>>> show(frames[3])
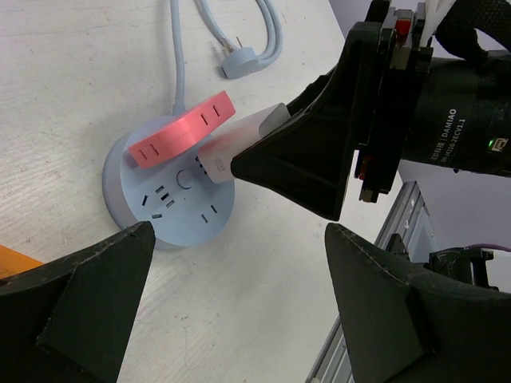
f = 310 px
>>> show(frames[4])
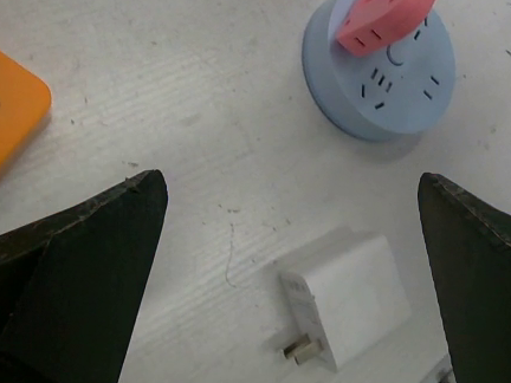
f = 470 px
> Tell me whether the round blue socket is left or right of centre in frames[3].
left
